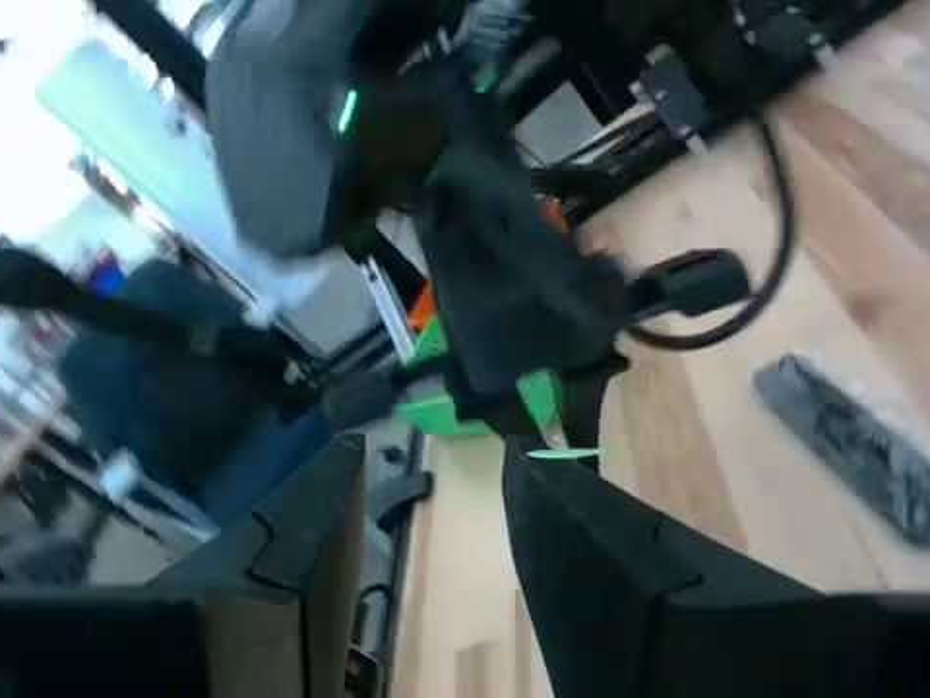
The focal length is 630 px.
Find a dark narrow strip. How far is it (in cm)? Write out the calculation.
Pixel: (870, 446)
Endpoints: (841, 477), (892, 425)
Size in pixels = sqrt((892 - 841)^2 + (477 - 425)^2) = 73 px
Actual size: about 3.3 cm
Distance from the camera = focal length * actual size / size in pixels = 630 * 3.3 / 73 = 28.5 cm
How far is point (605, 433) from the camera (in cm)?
40.9
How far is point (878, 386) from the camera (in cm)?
29.5
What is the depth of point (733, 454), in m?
0.329
